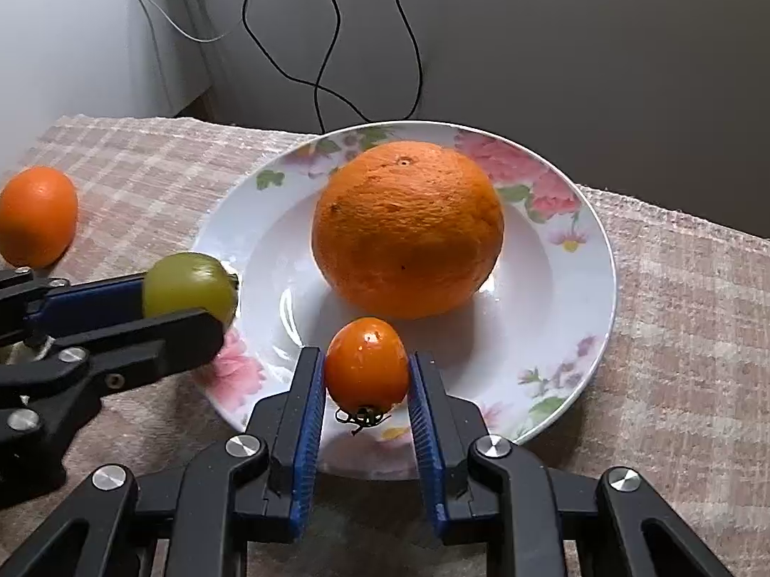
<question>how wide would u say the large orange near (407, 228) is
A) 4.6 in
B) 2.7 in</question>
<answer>B)</answer>
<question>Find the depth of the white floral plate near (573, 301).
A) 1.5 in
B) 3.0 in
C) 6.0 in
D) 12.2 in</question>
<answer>C)</answer>
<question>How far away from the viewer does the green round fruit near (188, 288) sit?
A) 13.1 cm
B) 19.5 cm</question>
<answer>A)</answer>
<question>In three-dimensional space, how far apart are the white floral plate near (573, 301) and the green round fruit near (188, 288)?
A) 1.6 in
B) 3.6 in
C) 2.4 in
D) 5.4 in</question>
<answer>D)</answer>
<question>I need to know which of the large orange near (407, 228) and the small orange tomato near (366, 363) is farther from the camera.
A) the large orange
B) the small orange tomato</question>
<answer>A)</answer>
